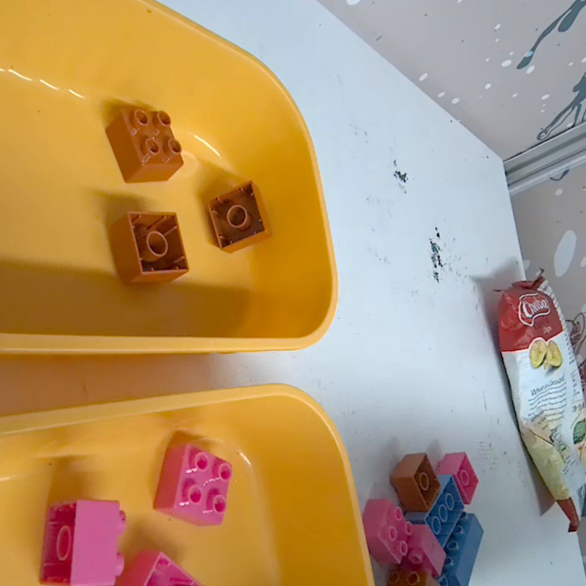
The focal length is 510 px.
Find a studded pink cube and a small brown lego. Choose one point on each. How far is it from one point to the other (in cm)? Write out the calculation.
Studded pink cube: at (196, 477), depth ≈ 26.0 cm
Small brown lego: at (141, 135), depth ≈ 28.3 cm
Gap in the image plane ≈ 17.6 cm
Depth gap = 28.3 - 26.0 = 2.3 cm
Straight-line distance = √(gap in the image plane² + depth gap²) = √(17.6² + 2.3²) = 17.7 cm
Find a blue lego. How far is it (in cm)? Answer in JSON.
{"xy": [462, 546], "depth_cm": 41.1}
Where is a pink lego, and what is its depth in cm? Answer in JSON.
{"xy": [86, 524], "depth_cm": 20.4}
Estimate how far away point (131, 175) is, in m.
0.286
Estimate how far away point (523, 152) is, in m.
0.798
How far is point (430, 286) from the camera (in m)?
0.538
